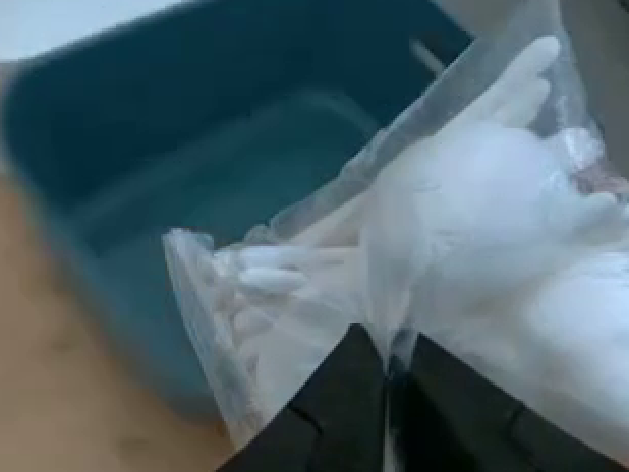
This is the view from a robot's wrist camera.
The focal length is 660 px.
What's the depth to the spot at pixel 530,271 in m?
approximately 0.119 metres
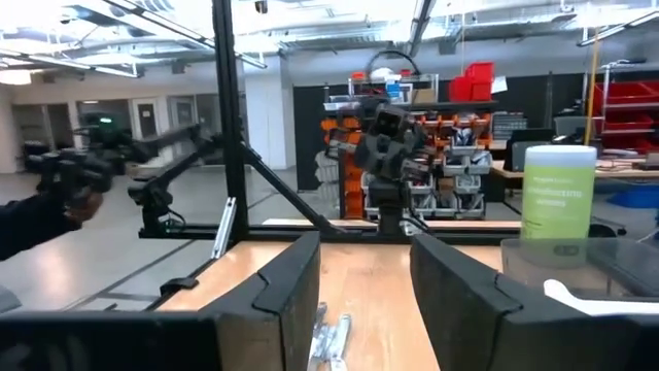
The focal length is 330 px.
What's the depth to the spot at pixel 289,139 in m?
approximately 5.229 metres
